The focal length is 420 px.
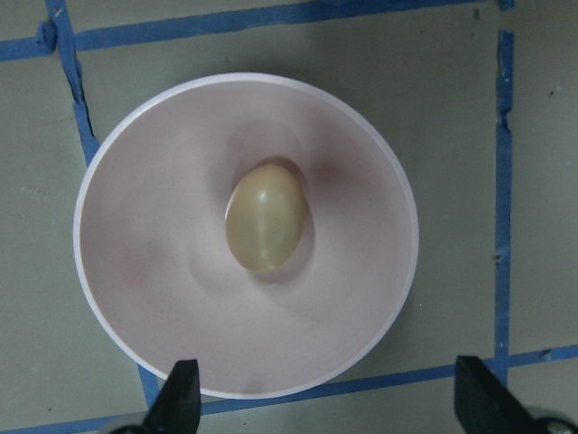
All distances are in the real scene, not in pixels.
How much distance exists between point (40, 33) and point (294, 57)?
0.405ft

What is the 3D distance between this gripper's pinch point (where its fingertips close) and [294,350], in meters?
0.061

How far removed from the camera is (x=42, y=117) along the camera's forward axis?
21.1 cm

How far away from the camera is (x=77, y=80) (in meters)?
0.208

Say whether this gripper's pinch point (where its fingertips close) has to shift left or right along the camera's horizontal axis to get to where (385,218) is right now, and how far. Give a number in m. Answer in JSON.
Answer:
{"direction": "right", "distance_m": 0.032}

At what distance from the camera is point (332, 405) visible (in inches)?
10.46

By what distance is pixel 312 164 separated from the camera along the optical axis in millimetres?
214

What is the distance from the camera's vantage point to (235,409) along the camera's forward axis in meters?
0.262

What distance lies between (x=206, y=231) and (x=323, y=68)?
0.106 metres

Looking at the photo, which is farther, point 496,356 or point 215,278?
point 496,356

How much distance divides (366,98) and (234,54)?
2.80 inches

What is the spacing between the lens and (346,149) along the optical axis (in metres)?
0.194

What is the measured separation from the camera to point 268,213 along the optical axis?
0.660 ft

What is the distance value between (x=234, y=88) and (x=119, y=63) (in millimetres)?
77

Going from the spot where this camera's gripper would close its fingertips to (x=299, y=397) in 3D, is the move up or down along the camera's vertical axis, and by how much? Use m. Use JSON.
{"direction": "down", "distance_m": 0.055}

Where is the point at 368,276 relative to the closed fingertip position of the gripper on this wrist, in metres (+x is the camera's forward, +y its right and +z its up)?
(0.052, 0.027, 0.028)

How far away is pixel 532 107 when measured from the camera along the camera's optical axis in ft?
0.741

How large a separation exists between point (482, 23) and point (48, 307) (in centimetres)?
28.2

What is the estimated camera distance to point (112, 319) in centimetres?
18.8

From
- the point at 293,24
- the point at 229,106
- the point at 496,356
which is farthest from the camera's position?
the point at 496,356

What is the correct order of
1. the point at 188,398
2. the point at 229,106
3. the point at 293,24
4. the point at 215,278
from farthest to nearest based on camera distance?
the point at 215,278 → the point at 293,24 → the point at 229,106 → the point at 188,398

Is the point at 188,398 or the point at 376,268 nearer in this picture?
the point at 188,398

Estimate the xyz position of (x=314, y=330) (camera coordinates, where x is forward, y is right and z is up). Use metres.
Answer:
(0.222, 0.012, -0.061)

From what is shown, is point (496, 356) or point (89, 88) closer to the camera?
point (89, 88)

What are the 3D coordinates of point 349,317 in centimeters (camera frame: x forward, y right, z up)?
(21.4, 2.9, -5.2)

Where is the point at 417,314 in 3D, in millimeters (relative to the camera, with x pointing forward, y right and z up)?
(253, 76, -59)

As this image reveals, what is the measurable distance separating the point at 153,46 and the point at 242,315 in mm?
147
